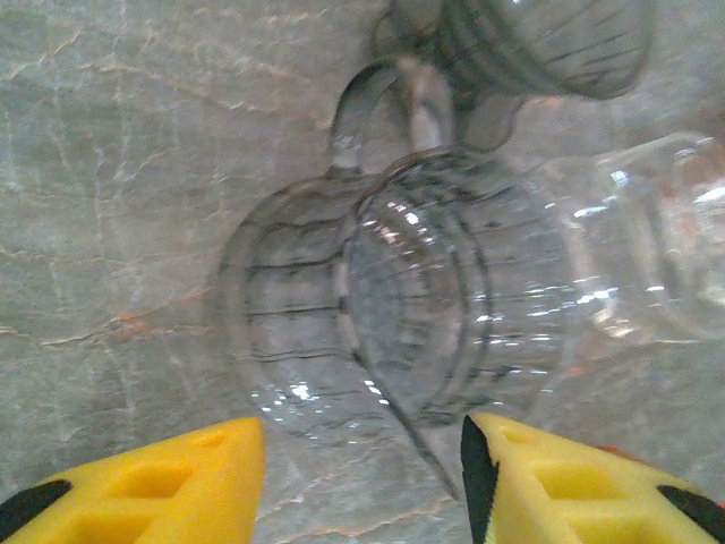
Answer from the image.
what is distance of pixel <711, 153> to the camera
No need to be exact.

about 348 mm

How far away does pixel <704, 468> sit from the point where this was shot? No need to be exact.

about 296 mm

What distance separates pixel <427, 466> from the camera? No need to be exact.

about 209 mm

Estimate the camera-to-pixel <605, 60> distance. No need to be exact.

about 192 mm

